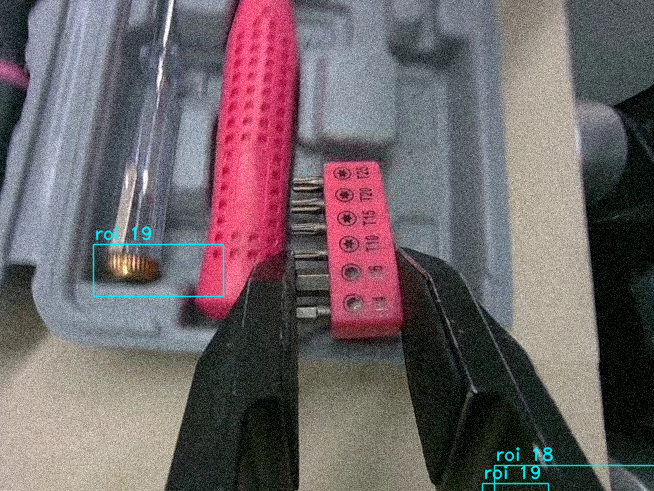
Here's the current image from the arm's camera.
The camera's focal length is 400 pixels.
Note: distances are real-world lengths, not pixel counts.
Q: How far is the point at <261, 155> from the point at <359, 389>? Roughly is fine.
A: In the real scene, the point at <261, 155> and the point at <359, 389> are separated by 7 centimetres, point to point.
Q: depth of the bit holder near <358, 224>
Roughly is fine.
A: Relative to the camera, the bit holder near <358, 224> sits at a depth of 10 centimetres.
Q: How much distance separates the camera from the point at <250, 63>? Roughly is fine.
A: The z-distance from the camera to the point at <250, 63> is 11 centimetres.
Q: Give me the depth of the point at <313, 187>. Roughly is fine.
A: Along the camera's viewing axis, the point at <313, 187> is 11 centimetres out.
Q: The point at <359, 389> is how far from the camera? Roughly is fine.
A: The camera sees the point at <359, 389> at a depth of 11 centimetres.
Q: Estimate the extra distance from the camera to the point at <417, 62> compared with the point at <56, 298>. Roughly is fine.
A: The distance from the camera to the point at <417, 62> minus the distance to the point at <56, 298> comes out to 3 centimetres.
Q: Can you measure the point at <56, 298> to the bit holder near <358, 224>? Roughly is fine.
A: Straight-line distance, the point at <56, 298> to the bit holder near <358, 224>: 7 centimetres.
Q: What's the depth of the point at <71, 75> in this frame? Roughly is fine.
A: The range from the camera to the point at <71, 75> is 10 centimetres.
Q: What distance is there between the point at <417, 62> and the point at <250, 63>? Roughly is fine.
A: Going straight from the point at <417, 62> to the point at <250, 63> covers 5 centimetres.
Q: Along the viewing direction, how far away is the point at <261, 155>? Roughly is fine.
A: The z-distance from the camera to the point at <261, 155> is 10 centimetres.
